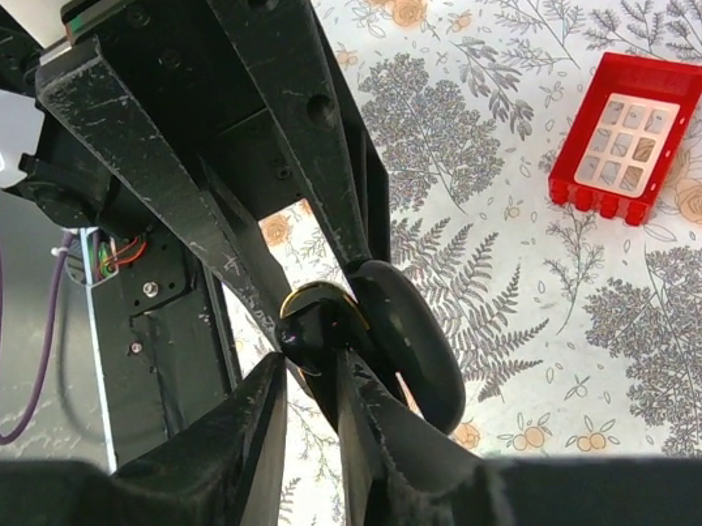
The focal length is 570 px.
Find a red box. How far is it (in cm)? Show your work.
Pixel: (645, 92)
Endpoints: (594, 209), (658, 60)
Size in pixels = sqrt((658 - 594)^2 + (209 - 60)^2) = 162 px
True size: about 10.1 cm
Distance from the camera = focal length * true size / size in pixels = 570 * 10.1 / 162 = 35.5 cm
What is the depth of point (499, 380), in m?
0.38
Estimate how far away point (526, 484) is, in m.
0.03
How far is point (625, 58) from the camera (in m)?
0.36
